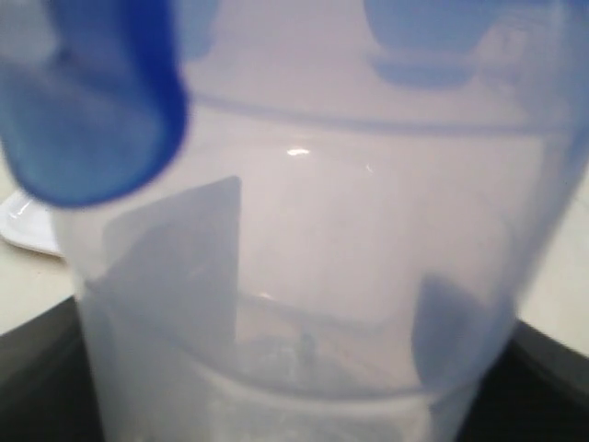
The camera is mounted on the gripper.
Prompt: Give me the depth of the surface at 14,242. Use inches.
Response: Somewhere near 10.7 in.

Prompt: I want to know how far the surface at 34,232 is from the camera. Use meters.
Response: 0.281 m or so.

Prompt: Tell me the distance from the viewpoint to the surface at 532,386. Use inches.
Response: The depth is 3.2 in.

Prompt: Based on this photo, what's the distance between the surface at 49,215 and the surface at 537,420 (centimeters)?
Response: It comes to 29.8 cm.

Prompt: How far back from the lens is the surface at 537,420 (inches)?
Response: The surface at 537,420 sits about 3.2 in away.

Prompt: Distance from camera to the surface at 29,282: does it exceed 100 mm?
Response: yes

